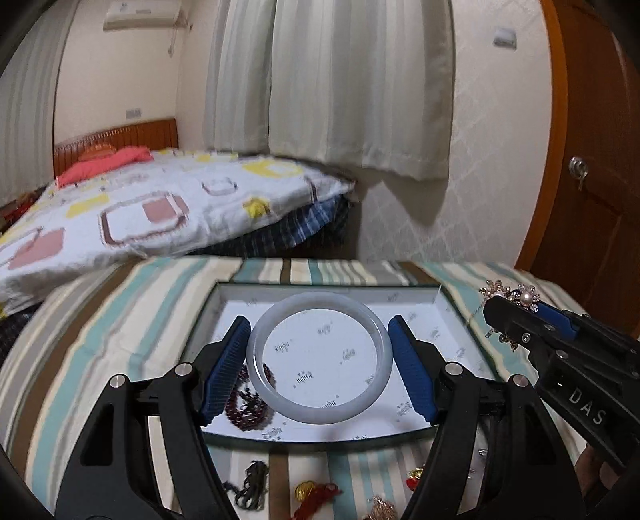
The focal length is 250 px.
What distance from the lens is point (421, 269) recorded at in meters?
0.469

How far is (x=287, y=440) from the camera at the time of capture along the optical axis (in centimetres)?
17.1

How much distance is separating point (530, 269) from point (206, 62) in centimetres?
254.7

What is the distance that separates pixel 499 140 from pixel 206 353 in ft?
2.962

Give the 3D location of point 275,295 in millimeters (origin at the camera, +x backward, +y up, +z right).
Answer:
(-329, -52, -61)

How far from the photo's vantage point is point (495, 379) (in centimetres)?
19.5

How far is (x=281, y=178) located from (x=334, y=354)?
730mm

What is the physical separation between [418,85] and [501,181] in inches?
16.17

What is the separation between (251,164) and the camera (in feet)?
3.273

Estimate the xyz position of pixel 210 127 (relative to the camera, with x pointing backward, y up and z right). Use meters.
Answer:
(-1.385, 0.884, -0.743)

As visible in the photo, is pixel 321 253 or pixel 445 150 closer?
pixel 445 150

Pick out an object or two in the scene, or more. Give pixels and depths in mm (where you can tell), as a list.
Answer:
- dark red bead bracelet (250,404)
- white shallow box (444,298): 326 mm
- wooden door (592,160)
- pale jade bangle (376,326)
- striped cloth (120,320): 258 mm
- bed (140,208): 547 mm

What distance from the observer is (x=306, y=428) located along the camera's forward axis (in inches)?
7.23

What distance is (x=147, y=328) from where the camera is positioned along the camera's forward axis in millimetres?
259

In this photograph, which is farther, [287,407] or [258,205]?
[258,205]

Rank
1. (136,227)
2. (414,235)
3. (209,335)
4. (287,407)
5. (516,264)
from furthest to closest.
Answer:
1. (414,235)
2. (516,264)
3. (136,227)
4. (209,335)
5. (287,407)

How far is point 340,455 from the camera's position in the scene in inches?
6.35

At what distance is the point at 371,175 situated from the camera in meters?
0.937
